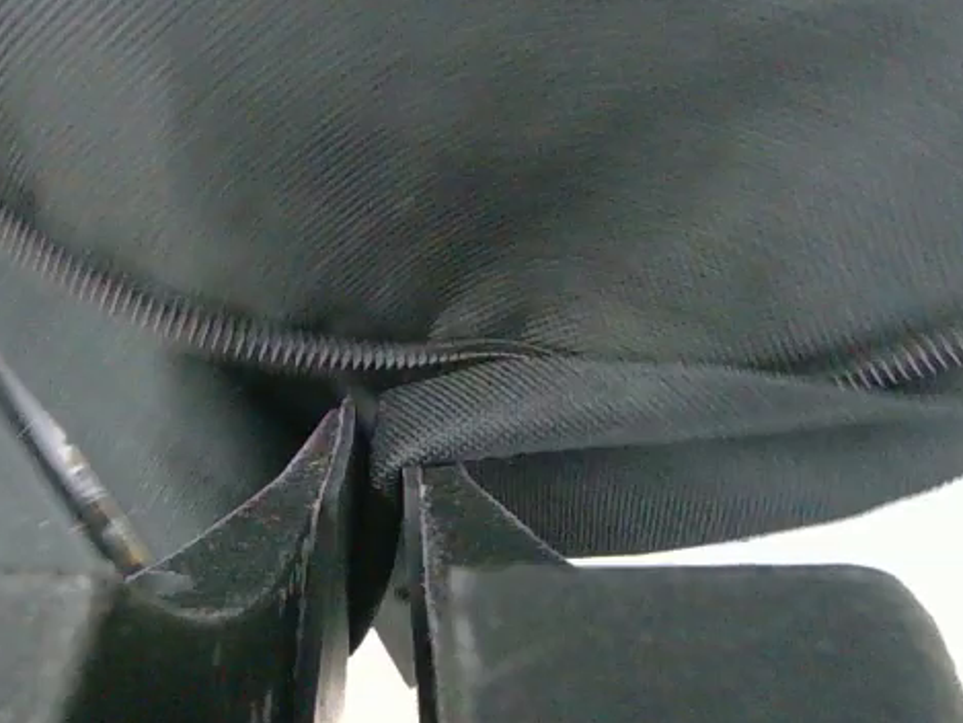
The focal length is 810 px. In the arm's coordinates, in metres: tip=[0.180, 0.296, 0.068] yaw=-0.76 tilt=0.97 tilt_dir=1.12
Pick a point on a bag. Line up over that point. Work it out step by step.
Bag: pixel (627, 157)
Where the gripper would land: (484, 410)
Error right in the picture: about 0.044 m
Error up in the picture: about 0.048 m
Picture right, in the arm's axes = (cos(yaw), sin(yaw)) = (cos(-0.76), sin(-0.76)) = (0.725, -0.689)
Picture up, in the arm's axes = (-sin(yaw), cos(yaw)) = (0.689, 0.725)
Move = error right * picture right + error up * picture up = 0.044 * (0.725, -0.689) + 0.048 * (0.689, 0.725) = (0.065, 0.004) m
New position = tip + move = (0.180, 0.296) + (0.065, 0.004) = (0.245, 0.300) m
Distance to move = sqrt(0.065^2 + 0.004^2) = 0.065 m
Lined up before moving (within 0.02 m)? 0.065 >= 0.02, so no
